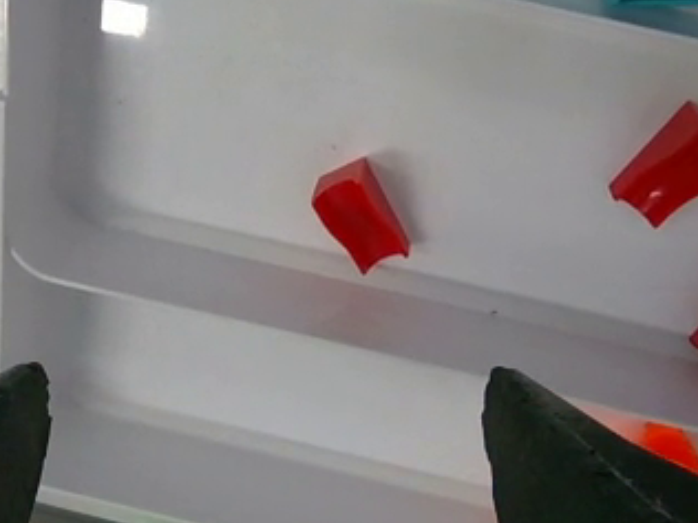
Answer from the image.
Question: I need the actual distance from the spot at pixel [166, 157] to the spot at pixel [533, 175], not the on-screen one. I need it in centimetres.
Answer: 10.9

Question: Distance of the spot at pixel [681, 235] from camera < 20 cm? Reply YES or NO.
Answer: NO.

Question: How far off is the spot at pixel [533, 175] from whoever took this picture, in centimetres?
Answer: 25.5

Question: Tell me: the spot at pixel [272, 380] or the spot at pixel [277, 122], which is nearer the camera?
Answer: spot at pixel [277, 122]

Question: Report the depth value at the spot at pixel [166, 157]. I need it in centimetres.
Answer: 26.3

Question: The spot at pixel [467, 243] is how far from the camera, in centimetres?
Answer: 26.7

